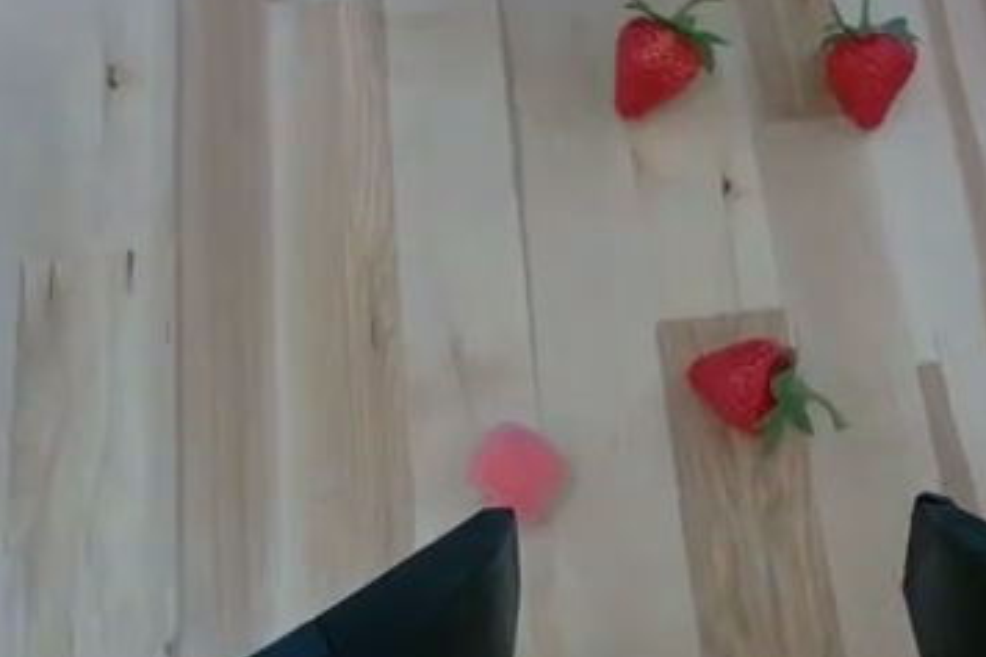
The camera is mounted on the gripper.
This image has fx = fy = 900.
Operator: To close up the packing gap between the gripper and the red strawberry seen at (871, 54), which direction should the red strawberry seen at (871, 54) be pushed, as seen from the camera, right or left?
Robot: left
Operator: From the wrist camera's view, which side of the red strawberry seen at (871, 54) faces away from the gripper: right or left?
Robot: right
